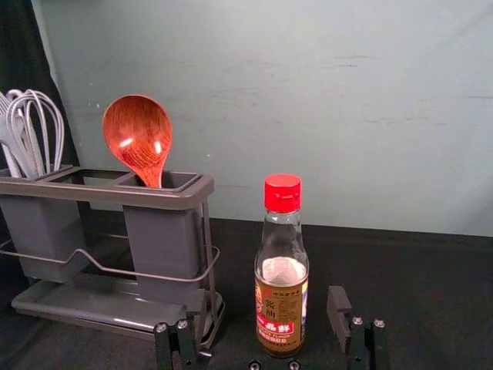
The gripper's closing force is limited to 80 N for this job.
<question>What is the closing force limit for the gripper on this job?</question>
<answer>80 N</answer>
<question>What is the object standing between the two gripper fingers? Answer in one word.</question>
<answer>Bottle</answer>
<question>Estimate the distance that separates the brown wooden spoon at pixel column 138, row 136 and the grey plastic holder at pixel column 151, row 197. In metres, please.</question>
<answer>Around 0.075 metres, point to point.</answer>
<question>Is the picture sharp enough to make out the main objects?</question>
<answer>Yes, the main objects are reasonably clear.</answer>
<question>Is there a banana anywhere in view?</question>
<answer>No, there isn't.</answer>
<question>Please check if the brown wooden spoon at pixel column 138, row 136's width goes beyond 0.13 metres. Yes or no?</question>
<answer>No</answer>
